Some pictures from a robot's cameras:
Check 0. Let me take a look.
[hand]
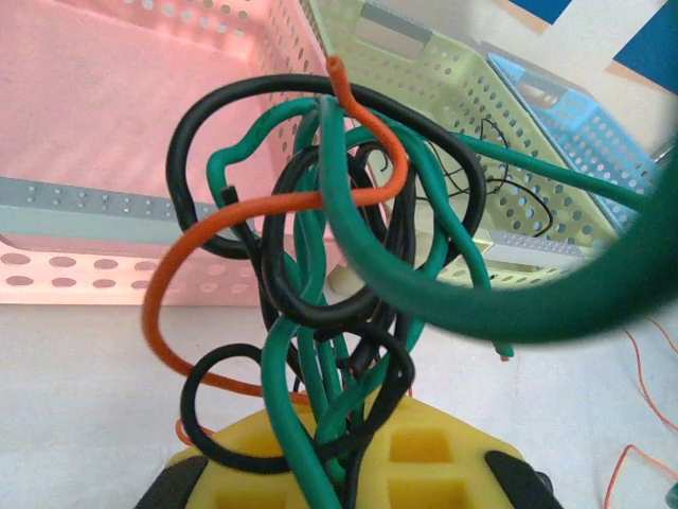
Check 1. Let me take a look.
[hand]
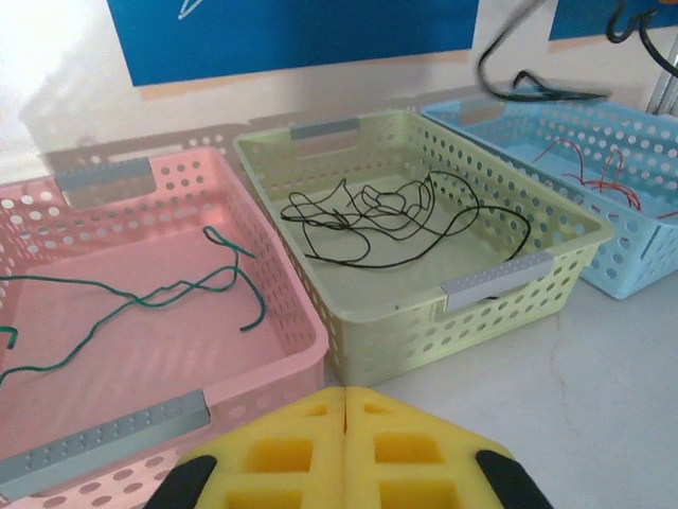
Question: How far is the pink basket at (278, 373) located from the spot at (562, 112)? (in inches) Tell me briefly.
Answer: Estimated: 20.6 inches.

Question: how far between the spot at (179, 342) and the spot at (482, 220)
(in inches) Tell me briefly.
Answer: Around 11.4 inches.

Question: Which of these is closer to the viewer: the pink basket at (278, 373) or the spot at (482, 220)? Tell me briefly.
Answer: It looks like the pink basket at (278, 373) is nearer.

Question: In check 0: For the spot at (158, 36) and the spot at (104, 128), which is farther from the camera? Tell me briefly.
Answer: The spot at (158, 36) is the farther one.

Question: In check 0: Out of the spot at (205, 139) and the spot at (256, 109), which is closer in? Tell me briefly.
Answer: That would be the spot at (205, 139).

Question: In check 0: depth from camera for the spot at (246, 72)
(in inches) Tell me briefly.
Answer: 14.5 inches, roughly.

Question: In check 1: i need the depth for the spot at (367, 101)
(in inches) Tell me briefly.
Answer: About 21.0 inches from the camera.

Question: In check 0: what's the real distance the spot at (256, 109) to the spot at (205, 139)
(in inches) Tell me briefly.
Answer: Estimated: 2.6 inches.

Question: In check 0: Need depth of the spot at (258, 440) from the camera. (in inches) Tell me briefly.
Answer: Around 2.8 inches.

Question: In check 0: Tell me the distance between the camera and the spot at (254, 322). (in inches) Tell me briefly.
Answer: It's 8.8 inches away.

